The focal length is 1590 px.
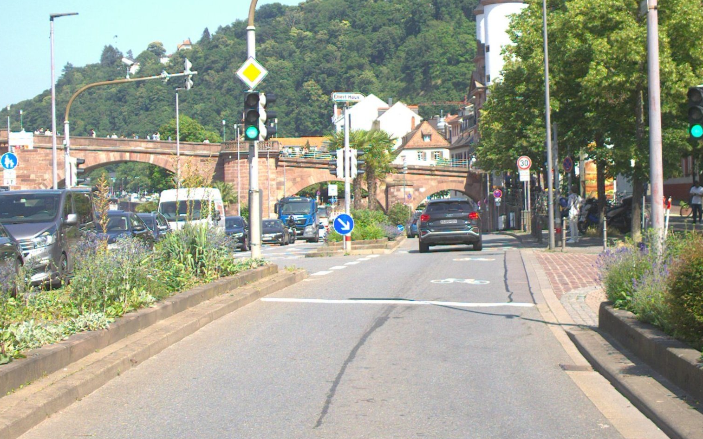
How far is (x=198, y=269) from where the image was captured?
20.7 meters

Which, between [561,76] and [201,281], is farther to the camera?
[561,76]

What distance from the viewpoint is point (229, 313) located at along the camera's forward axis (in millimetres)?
18496

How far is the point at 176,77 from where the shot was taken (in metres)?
47.9

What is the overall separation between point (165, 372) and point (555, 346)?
14.4 feet

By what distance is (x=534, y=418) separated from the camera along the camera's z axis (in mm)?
10937

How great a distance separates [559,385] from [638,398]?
950 millimetres

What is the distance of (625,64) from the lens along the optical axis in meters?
44.4

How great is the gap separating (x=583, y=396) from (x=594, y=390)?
0.39 m

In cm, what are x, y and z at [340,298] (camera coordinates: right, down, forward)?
(-15, 109, 2219)

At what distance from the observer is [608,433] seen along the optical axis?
1019 centimetres

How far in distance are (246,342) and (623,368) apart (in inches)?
161

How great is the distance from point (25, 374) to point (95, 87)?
3798cm

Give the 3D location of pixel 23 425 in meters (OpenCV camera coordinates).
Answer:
(-1.99, 1.25, 9.62)

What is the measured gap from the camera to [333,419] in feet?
35.1

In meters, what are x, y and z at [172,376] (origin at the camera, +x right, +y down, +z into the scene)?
(-1.46, 1.27, 12.99)

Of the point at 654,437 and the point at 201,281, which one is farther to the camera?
the point at 201,281

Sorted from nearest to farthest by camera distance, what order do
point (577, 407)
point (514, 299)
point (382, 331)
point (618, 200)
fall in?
point (577, 407) < point (382, 331) < point (514, 299) < point (618, 200)

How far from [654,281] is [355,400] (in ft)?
14.8

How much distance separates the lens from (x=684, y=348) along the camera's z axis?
12269 millimetres

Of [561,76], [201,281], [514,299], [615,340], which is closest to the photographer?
[615,340]

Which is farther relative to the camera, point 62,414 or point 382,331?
point 382,331

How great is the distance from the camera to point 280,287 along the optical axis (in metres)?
23.1
